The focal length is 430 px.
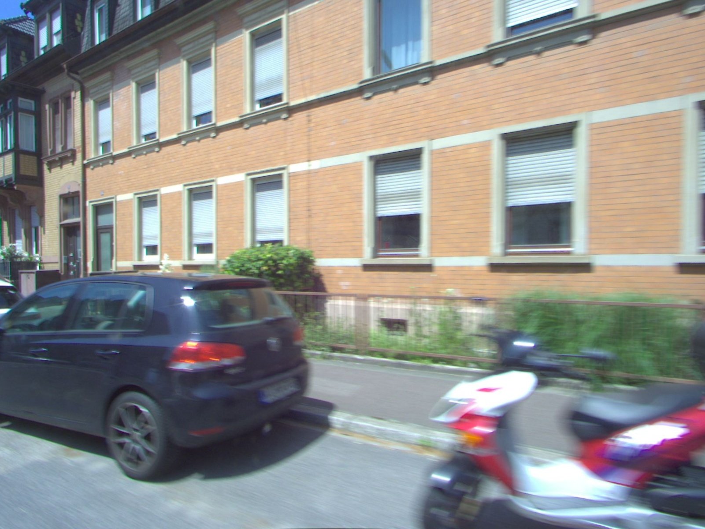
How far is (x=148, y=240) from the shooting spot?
1255 cm

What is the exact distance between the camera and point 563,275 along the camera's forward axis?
6.62 m

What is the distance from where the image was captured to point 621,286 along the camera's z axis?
6.21 metres

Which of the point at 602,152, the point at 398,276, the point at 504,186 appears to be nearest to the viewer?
the point at 602,152

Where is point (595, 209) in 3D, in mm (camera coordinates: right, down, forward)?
(3442, -754, 6353)

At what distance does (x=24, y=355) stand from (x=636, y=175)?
7.44 metres

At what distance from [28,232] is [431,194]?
17.0m

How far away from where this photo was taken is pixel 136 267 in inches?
497

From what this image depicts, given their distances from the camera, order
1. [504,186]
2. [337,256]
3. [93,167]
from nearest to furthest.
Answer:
[504,186] < [337,256] < [93,167]

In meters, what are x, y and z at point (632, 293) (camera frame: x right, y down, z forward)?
(3.83, 0.39, 6.11)

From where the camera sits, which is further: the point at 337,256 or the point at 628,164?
the point at 337,256

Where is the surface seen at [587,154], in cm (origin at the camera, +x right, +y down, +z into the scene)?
(336, -152, 642)

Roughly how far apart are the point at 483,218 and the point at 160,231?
8897 mm

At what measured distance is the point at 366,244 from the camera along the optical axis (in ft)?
27.5

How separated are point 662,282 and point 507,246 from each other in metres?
2.05

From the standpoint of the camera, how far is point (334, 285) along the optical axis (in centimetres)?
882

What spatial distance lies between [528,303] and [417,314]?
2539 mm

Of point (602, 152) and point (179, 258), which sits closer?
point (602, 152)

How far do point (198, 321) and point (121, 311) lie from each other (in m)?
1.11

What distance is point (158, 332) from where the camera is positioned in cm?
314

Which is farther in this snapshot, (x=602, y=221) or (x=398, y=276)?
(x=398, y=276)

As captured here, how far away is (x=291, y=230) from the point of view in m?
9.43

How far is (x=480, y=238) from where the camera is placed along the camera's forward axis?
723 cm
